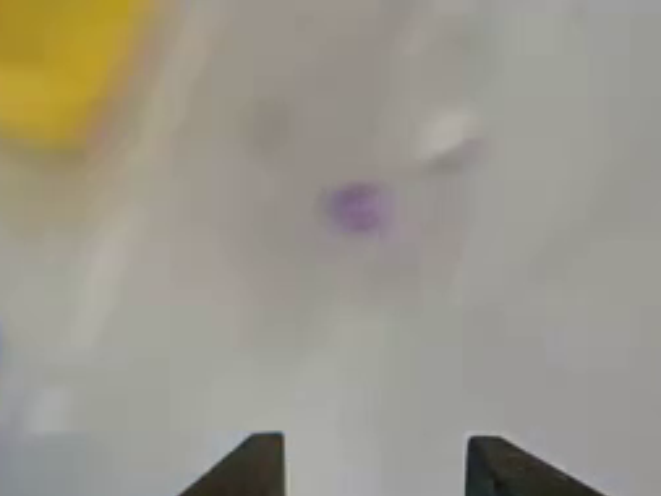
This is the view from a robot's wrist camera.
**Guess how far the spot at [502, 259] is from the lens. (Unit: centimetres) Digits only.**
40.5

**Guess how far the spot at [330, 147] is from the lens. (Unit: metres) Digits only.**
0.407

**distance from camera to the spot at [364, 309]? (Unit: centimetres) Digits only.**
37.2

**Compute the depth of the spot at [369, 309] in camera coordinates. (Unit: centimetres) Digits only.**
37.3

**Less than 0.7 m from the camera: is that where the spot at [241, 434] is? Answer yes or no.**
yes

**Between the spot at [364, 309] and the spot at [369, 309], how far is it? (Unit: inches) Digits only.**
0.1

